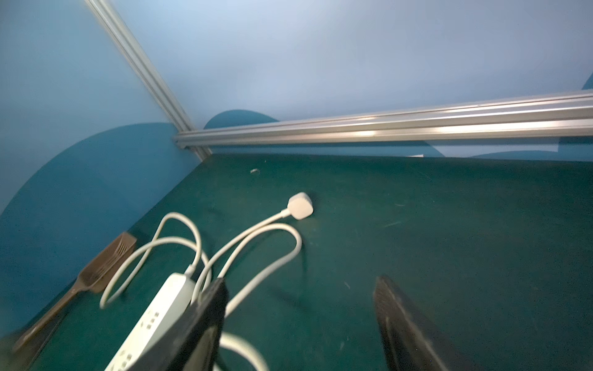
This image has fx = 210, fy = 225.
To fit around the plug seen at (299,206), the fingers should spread 38 mm.
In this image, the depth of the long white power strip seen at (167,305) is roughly 276 mm.
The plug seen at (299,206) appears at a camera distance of 325 mm.
